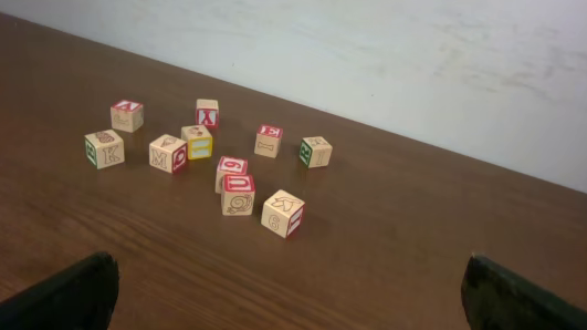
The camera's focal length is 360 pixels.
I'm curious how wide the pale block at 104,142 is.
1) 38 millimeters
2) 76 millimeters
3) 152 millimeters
1
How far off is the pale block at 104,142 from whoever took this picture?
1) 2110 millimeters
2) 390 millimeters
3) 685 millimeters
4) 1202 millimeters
2
